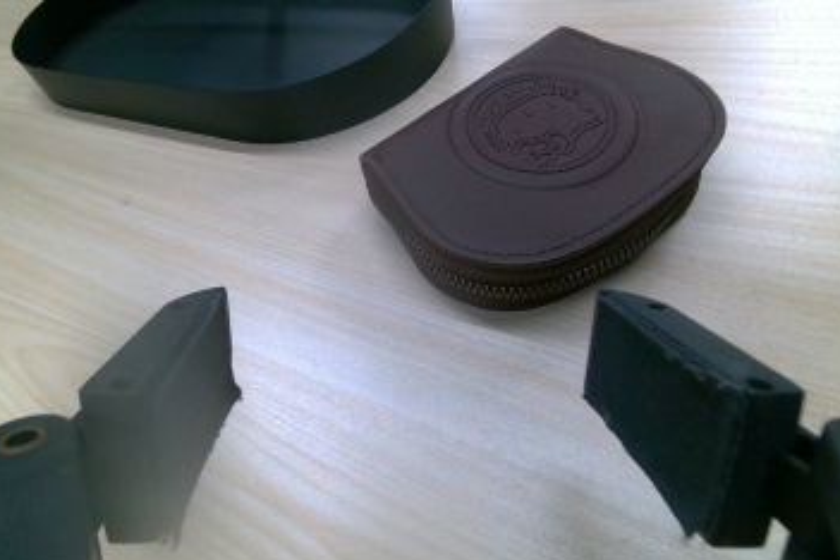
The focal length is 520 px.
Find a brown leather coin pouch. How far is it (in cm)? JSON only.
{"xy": [530, 185], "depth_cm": 16.0}
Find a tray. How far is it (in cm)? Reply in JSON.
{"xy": [250, 70], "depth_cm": 29.1}
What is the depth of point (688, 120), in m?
0.161
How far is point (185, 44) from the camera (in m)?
0.331
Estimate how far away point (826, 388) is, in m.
0.133
